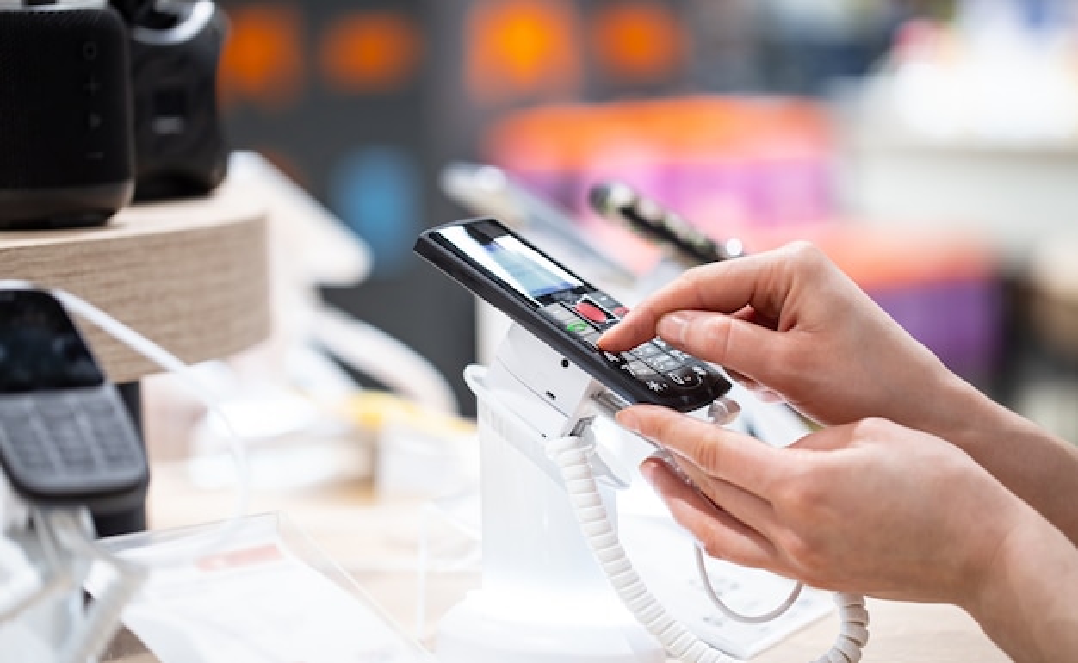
### The phone screen seen at 512,262 from the phone keypad seen at 638,359, distance in cm? Number only.
6.1

### What's the distance to the phone keypad seen at 638,359 from the camera position in cm? Number only.
82.8

### Estimate the camera's range to the phone screen seen at 512,262. [cm] Number only.
85.3

### Give an estimate of the distance between the black phone seen at 567,314 and the spot at 727,291. [cm] Number only.
5.7

